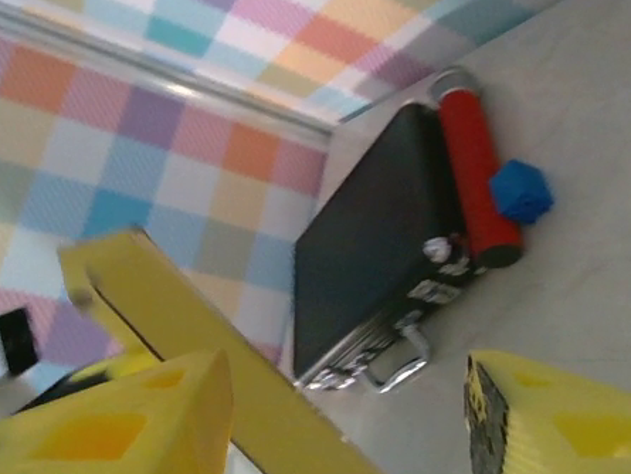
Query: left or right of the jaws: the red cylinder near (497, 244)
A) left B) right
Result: B
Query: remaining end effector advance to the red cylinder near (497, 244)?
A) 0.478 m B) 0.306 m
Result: B
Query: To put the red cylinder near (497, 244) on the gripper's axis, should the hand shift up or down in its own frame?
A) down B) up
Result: A
